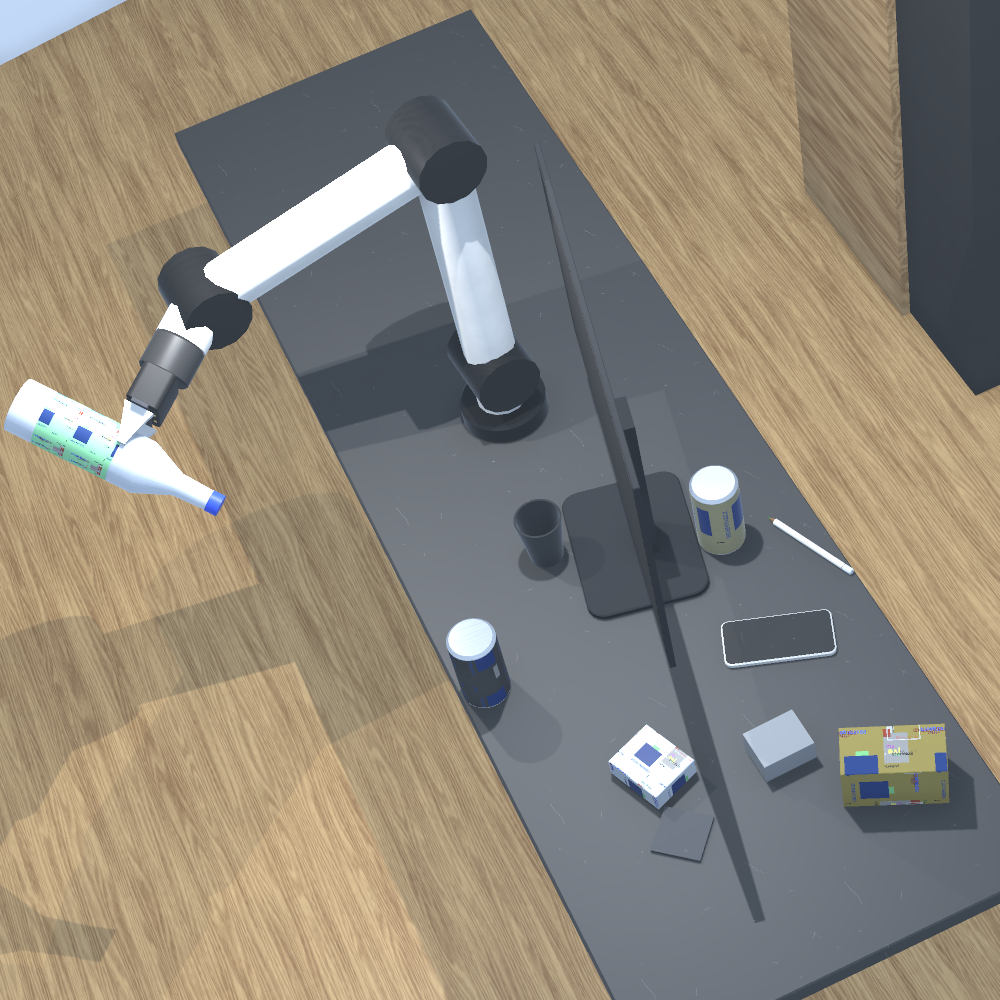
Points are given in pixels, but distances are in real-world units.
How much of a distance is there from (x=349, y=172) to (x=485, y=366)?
0.379 m

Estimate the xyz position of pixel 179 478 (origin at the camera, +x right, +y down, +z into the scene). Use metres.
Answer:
(-0.424, -0.028, 3.025)

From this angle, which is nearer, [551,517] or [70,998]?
[551,517]

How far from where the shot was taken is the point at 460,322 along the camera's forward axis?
315.4 centimetres

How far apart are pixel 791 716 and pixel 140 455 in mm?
912

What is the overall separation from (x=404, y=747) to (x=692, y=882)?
1103 millimetres

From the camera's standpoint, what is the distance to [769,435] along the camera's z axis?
4.123m

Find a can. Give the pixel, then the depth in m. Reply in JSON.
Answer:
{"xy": [478, 662], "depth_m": 2.946}

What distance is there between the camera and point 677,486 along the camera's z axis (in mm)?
3192

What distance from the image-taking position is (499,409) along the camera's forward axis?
325.4 cm

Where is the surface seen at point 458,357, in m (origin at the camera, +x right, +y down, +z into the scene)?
(-0.059, -0.203, 3.249)

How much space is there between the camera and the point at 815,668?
2982 mm

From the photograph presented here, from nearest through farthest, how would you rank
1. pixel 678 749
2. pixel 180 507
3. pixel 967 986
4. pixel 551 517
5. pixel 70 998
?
pixel 678 749 → pixel 551 517 → pixel 967 986 → pixel 70 998 → pixel 180 507

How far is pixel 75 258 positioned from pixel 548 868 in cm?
228.9

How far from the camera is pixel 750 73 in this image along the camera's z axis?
15.460 ft

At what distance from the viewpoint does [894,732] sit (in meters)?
2.813

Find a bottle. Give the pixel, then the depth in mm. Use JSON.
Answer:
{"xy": [101, 446], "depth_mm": 2999}

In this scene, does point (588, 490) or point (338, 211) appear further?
point (588, 490)

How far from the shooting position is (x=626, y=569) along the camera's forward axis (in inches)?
122.83
